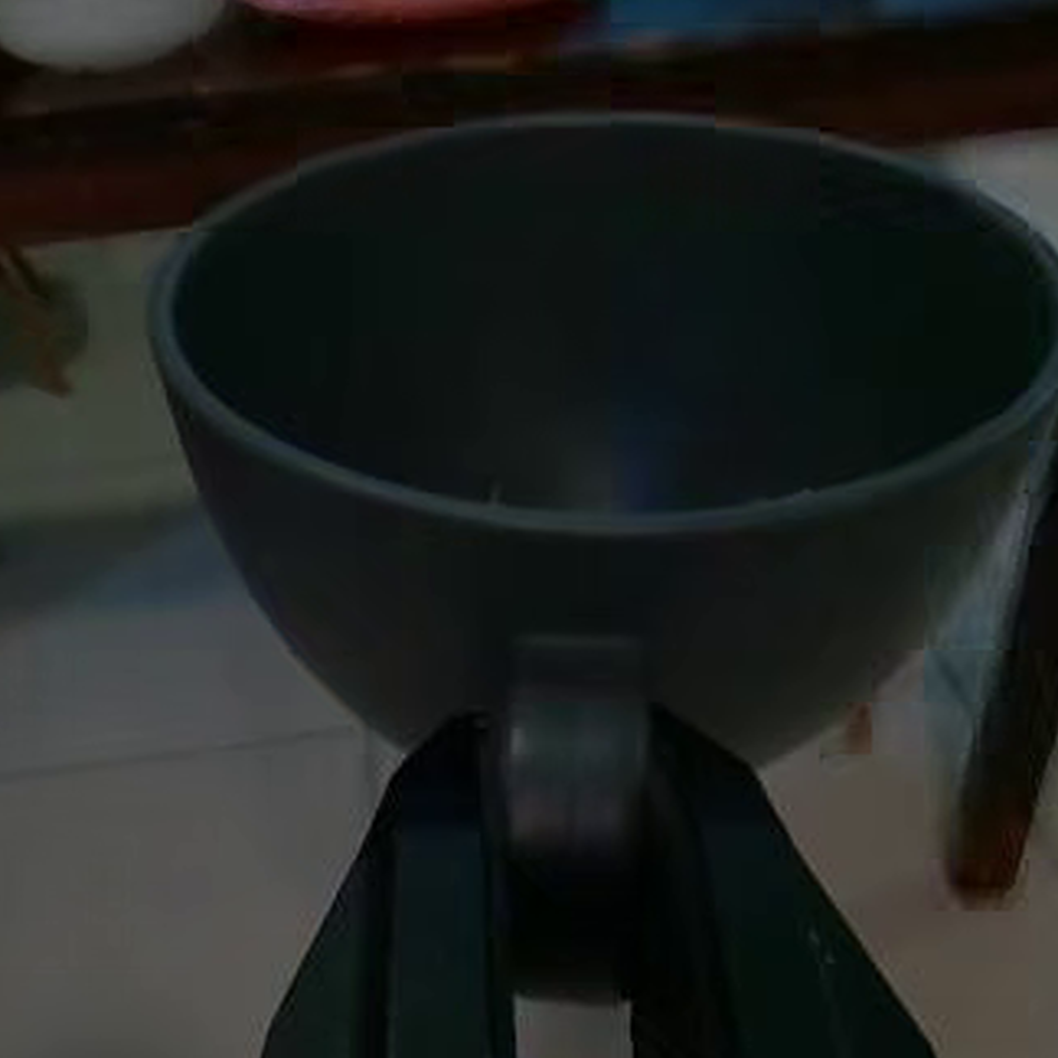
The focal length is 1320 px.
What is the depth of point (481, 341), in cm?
16.9
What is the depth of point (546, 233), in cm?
16.2
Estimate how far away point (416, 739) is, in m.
0.122
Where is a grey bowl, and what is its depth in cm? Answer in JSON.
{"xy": [612, 416], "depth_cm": 17.2}
